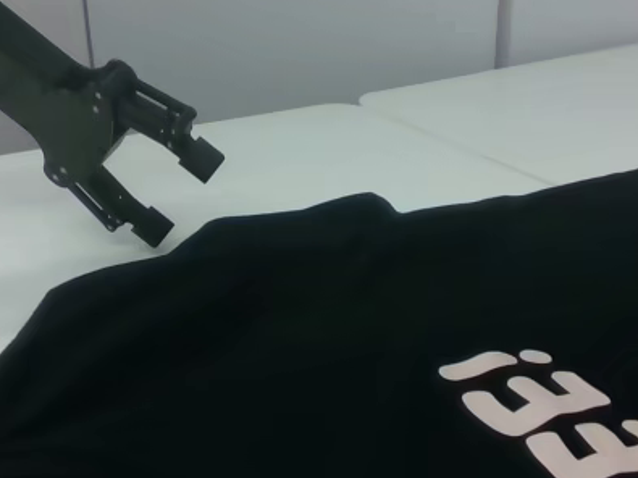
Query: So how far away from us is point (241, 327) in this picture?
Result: Looks like 0.471 m.
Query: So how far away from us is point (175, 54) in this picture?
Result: Looks like 0.911 m.
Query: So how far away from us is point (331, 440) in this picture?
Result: Looks like 0.384 m.
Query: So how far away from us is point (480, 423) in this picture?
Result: Looks like 0.393 m.
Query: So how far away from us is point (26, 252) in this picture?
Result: Looks like 0.576 m.
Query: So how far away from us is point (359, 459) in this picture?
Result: Looks like 0.372 m.
